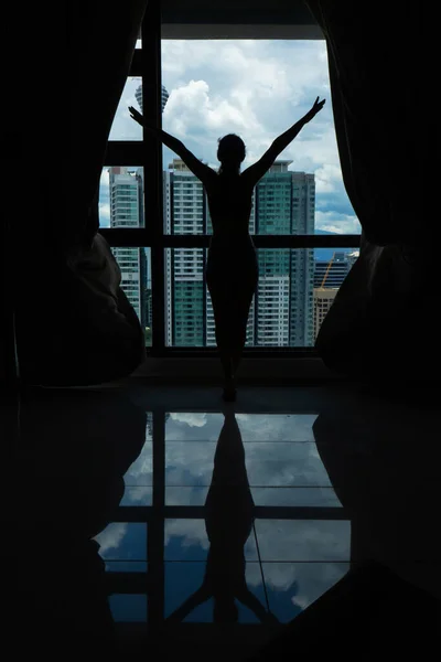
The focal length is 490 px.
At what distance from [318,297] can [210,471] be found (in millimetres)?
1798

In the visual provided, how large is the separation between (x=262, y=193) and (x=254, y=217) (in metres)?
0.17

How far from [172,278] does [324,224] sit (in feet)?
3.26

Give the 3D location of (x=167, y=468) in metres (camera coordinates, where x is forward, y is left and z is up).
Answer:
(1.53, 0.17, -0.43)

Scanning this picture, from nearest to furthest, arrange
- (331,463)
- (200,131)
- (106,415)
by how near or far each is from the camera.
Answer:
(331,463) → (106,415) → (200,131)

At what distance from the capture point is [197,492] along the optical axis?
1343 millimetres

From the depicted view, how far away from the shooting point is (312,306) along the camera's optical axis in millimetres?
3102

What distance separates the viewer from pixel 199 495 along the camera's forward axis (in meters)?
1.32

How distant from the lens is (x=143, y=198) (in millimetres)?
2939

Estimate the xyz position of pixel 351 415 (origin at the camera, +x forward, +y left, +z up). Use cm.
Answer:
(213, -57, -37)

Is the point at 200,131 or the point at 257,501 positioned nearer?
the point at 257,501

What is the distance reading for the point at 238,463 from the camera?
5.16ft

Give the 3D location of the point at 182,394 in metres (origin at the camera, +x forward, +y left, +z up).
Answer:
(2.57, 0.20, -0.33)

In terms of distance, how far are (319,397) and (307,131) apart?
5.00 ft

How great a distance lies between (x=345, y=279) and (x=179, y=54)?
5.57 feet

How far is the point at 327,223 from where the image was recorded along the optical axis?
9.78ft

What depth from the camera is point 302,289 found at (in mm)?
3088

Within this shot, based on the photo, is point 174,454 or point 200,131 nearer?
point 174,454

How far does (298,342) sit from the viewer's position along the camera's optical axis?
3.07 meters

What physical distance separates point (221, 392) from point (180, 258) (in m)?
0.92

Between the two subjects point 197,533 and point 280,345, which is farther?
point 280,345

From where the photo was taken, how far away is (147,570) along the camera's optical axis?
0.95m

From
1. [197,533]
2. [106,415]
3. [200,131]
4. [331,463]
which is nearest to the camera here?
[197,533]
